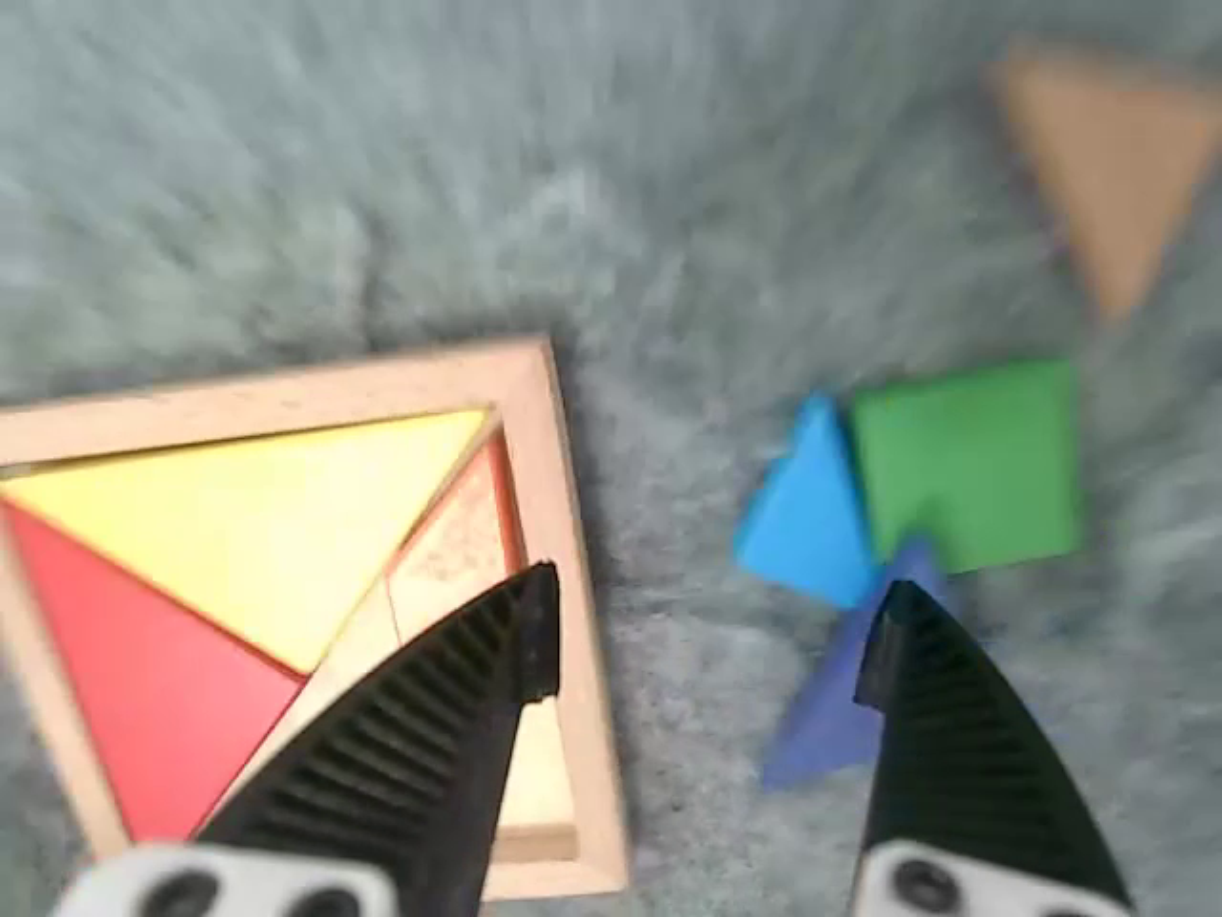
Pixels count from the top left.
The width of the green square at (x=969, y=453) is 3.7 cm.
